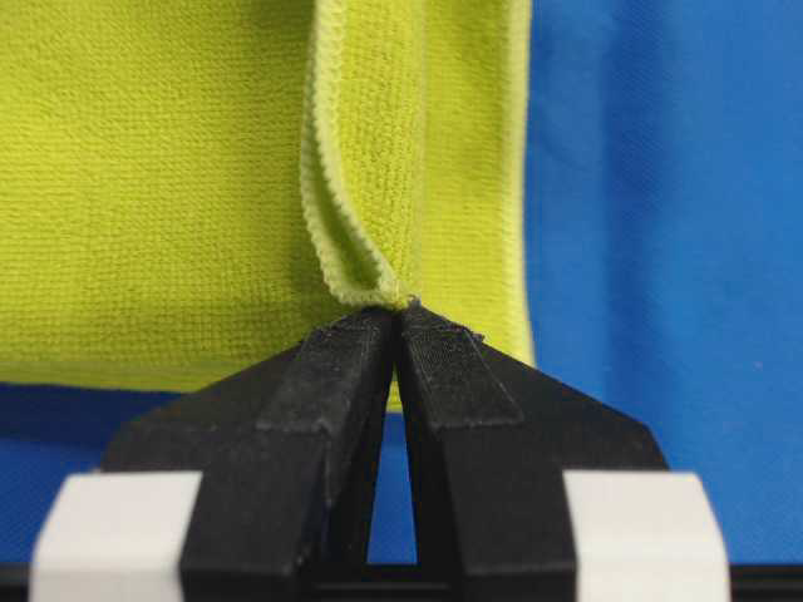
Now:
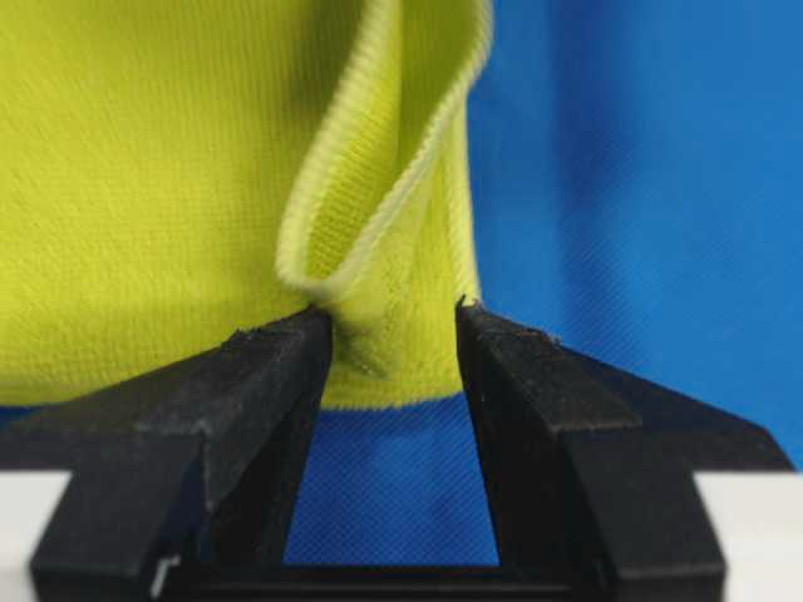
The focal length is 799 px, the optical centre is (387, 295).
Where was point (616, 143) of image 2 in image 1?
[641, 172]
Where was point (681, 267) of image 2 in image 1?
[698, 286]
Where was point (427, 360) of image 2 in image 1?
hidden
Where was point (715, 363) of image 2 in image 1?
[727, 374]
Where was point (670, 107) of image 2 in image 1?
[691, 141]
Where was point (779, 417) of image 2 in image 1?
[784, 425]
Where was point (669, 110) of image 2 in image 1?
[690, 144]
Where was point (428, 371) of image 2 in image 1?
hidden
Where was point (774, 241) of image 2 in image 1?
[782, 266]
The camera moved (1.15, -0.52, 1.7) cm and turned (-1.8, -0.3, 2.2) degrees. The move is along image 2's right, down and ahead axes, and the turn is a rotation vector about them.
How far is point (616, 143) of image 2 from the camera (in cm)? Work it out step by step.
Match in image 1: (641, 172)
Lens distortion: small
Corrected for the turn = (641, 172) rotated by (1.8, 0.3, -2.2) degrees = (642, 136)
Shift in x = 642 - 616 = 26 px
Pixels from centre = 642 - 387 = 255 px
Depth = (focal length * move right - pixels from centre * move ahead) / shift = (799 * 1.15 - 255 * 1.7) / 26 = (918.85 - 433.5) / 26 = 485.35 / 26 = 18.7 cm
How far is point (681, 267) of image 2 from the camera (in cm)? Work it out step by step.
Match in image 1: (698, 286)
Lens distortion: small
Corrected for the turn = (698, 286) rotated by (1.8, 0.3, -2.2) degrees = (702, 249)
Shift in x = 702 - 681 = 21 px
Pixels from centre = 702 - 387 = 315 px
Depth = (focal length * move right - pixels from centre * move ahead) / shift = (799 * 1.15 - 315 * 1.7) / 21 = (918.85 - 535.5) / 21 = 383.35 / 21 = 18.3 cm
